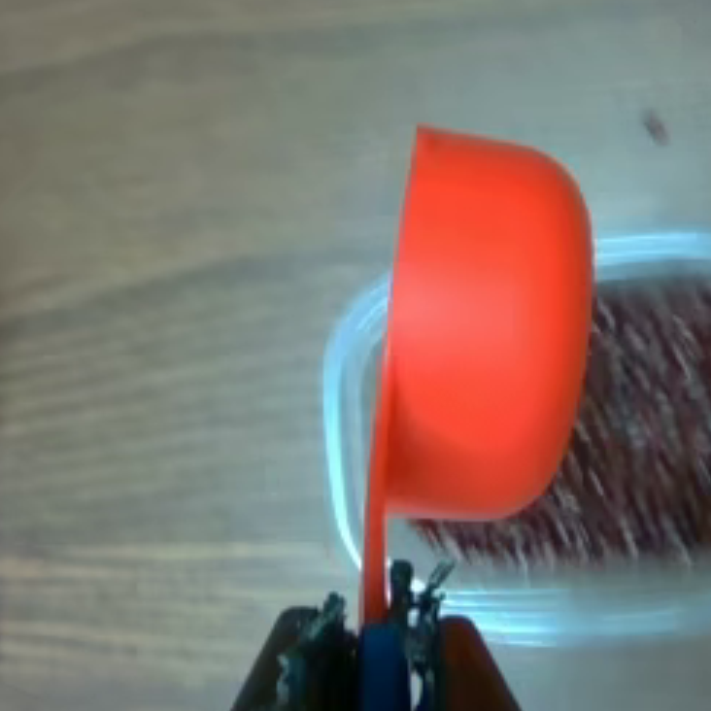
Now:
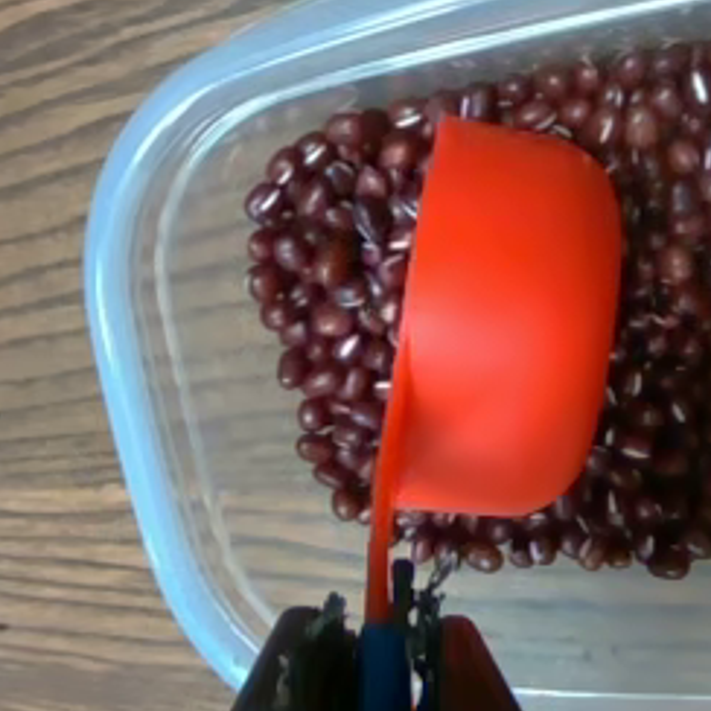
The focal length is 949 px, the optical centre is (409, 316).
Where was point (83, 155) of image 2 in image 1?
[257, 335]
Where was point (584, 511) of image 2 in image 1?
[548, 534]
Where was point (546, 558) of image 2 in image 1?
[524, 557]
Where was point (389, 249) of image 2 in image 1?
hidden
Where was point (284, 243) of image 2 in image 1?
hidden
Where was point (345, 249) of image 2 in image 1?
hidden
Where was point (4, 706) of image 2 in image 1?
out of view
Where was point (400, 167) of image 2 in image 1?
hidden
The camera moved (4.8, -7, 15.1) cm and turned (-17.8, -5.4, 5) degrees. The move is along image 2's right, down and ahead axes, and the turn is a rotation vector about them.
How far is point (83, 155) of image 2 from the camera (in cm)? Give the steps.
Same point in image 1: (257, 335)
Lens distortion: small
Without the rotation = (257, 335) rotated by (17.8, 5.4, -5) degrees = (333, 44)
Parallax in x = 333 - 83 = 250 px
Pixels from centre = 333 - 409 = -76 px
Depth = (focal length * move right - pixels from centre * move ahead) / parallax = (949 * 4.8 - (-76) * 15.1) / 250 = (4555.2 - (-1147.6)) / 250 = 5702.8 / 250 = 22.8 cm
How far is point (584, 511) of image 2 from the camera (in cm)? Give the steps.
Same point in image 1: (548, 534)
Lens distortion: small
Without the rotation = (548, 534) rotated by (17.8, 5.4, -5) degrees = (643, 220)
Parallax in y = 220 - 511 = -291 px
Pixels from centre = 220 - 316 = -96 px
Depth = (focal length * move down - pixels from centre * move ahead) / parallax = (949 * (-7) - (-96) * 15.1) / (-291) = (-6643 - (-1449.6)) / (-291) = -5193.4 / (-291) = 17.8 cm
